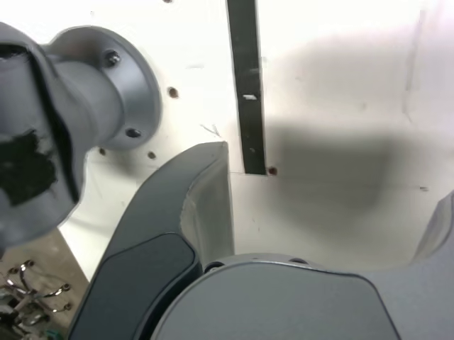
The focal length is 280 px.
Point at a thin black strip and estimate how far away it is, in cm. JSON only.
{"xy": [250, 69], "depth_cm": 19.4}
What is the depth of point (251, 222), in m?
0.271
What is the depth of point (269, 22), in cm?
17.5
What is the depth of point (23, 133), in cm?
14.5
